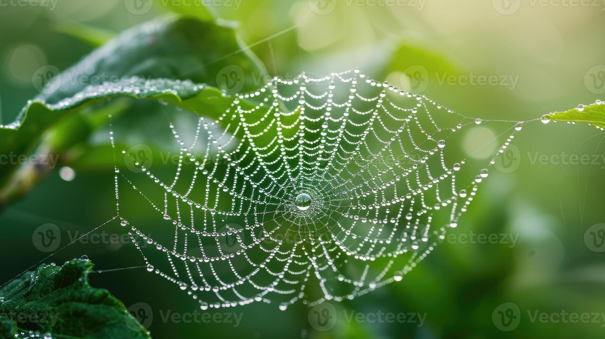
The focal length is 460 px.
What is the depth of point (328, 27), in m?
0.19
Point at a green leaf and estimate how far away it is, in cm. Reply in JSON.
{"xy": [84, 33], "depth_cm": 16.9}
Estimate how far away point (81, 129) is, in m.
0.16
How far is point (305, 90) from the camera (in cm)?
15.9
